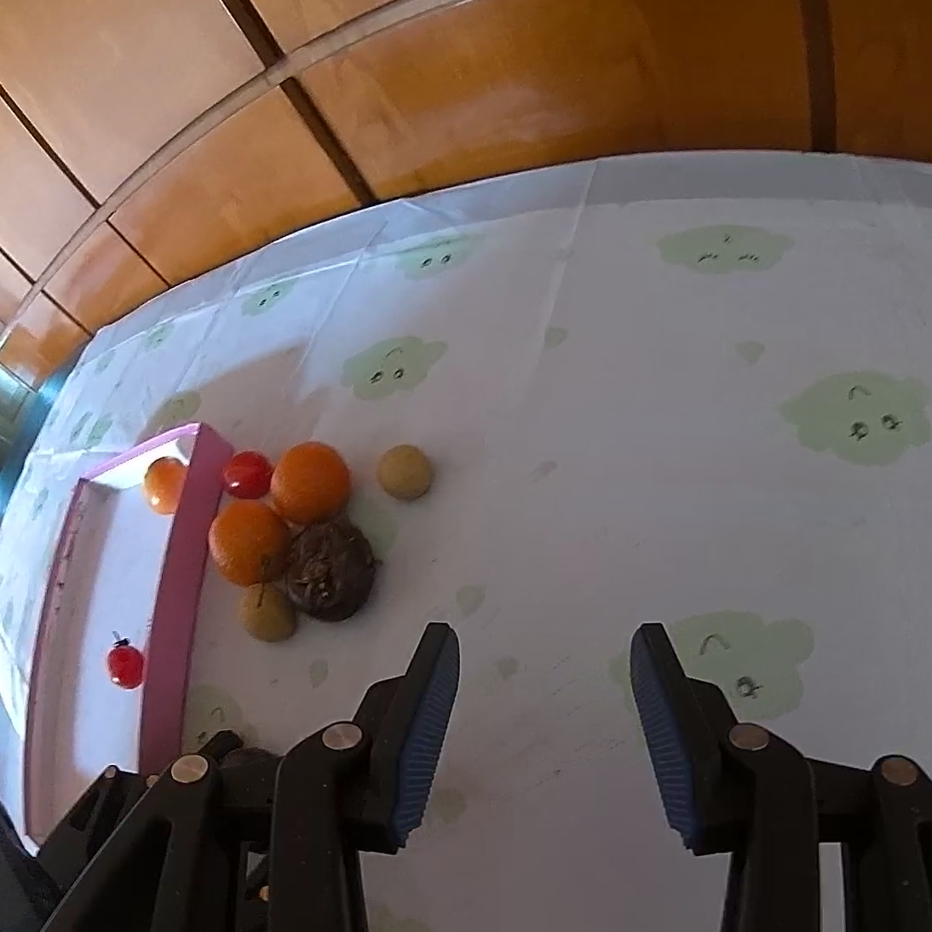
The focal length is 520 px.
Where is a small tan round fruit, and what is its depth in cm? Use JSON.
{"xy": [405, 468], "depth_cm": 21.7}
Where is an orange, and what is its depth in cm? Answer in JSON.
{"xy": [310, 484], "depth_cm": 21.5}
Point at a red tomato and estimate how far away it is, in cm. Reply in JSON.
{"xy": [249, 468], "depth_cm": 24.8}
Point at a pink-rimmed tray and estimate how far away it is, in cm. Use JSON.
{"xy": [126, 572], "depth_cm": 27.0}
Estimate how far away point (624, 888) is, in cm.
13.3
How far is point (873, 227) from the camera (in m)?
0.219
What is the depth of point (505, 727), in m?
0.171
